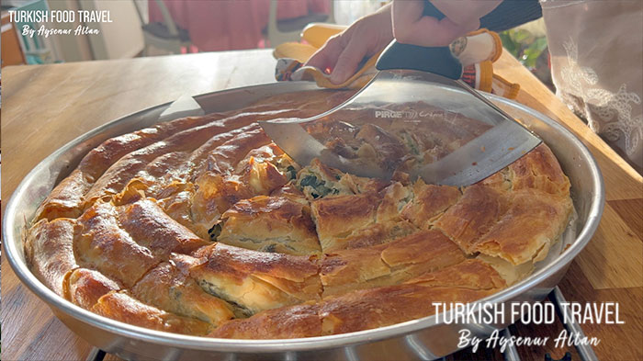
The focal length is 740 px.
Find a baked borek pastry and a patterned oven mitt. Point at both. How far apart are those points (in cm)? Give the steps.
Baked borek pastry: pixel (288, 223), depth: about 43.3 cm
Patterned oven mitt: pixel (462, 48), depth: about 66.7 cm
Difference in the image plane: about 20.6 cm
Depth difference = 66.7 - 43.3 = 23.4 cm
Total distance = sqrt(difference in the image plane^2 + depth difference^2) = sqrt(20.6^2 + 23.4^2) = 31.2 cm
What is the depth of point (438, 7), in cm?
49.1
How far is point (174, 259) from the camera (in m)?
0.410
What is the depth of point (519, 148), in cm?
43.3
